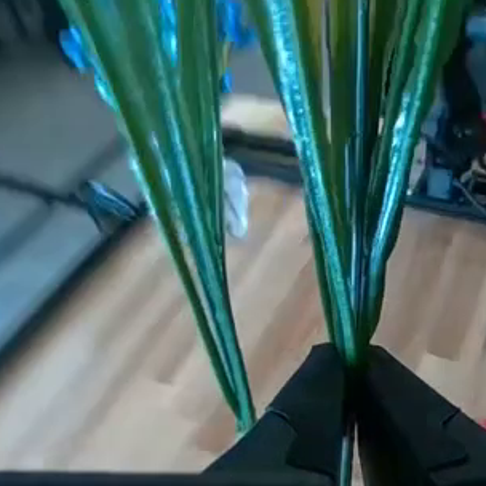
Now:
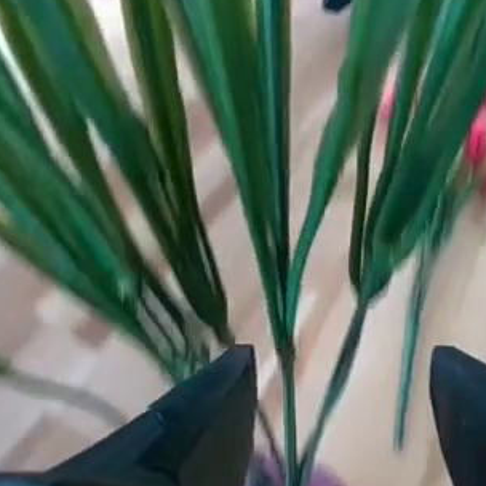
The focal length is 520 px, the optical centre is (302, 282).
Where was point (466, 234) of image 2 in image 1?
out of view
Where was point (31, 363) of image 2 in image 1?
out of view
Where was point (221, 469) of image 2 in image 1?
on the gripper
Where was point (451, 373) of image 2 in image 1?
on the gripper
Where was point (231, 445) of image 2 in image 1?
on the gripper
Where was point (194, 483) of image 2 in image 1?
on the gripper
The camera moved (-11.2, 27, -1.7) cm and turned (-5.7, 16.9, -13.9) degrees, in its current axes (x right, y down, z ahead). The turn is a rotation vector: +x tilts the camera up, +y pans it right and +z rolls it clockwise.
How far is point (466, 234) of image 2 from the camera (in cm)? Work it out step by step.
Same point in image 1: out of view, so can't triangulate
Depth ≈ 42.4 cm
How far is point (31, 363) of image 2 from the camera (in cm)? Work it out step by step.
Same point in image 1: out of view, so can't triangulate
Depth ≈ 26.7 cm
